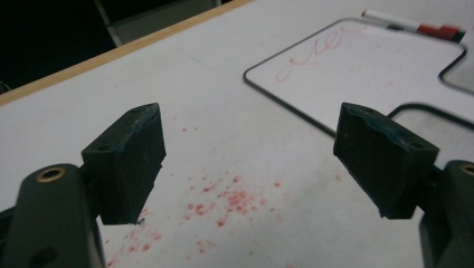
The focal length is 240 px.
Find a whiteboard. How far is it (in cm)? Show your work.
Position in the image: (372, 66)
Endpoints: (245, 79), (449, 68)
Size in the image = sqrt((449 - 245)**2 + (79 - 68)**2) = 204 px
Actual size ~ 21.0 cm
Depth = focal length * actual size / size in the image = 240 * 21.0 / 204 = 24.7 cm
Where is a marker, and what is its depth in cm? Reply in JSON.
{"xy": [449, 32], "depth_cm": 27.4}
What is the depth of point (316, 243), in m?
0.151
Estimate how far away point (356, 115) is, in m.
0.097
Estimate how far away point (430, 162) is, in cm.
7.3
